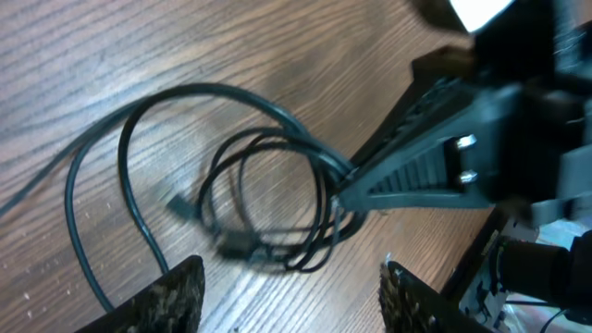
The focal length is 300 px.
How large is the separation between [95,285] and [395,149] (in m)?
0.20

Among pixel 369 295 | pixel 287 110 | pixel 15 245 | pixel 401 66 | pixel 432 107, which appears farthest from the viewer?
pixel 401 66

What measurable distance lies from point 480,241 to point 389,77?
24.5 centimetres

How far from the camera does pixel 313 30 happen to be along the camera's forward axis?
11.35 inches

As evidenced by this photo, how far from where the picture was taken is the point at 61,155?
188 millimetres

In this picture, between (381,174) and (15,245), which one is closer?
(381,174)

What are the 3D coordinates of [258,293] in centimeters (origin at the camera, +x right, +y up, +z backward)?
(-3.2, -10.4, -24.7)

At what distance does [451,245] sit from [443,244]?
17 millimetres

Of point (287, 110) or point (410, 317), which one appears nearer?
point (410, 317)

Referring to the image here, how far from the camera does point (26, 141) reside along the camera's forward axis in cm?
18.0

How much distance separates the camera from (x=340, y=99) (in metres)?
0.30

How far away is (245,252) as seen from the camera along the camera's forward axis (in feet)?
0.80

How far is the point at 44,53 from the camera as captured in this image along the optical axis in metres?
0.19

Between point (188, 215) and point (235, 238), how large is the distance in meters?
0.04

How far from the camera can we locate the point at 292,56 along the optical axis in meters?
0.28

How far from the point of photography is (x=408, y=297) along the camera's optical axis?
7.3 centimetres

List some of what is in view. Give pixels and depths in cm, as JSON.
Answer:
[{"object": "coil", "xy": [268, 200], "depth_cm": 25.6}]

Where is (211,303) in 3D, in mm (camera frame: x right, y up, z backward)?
(-65, -104, -228)
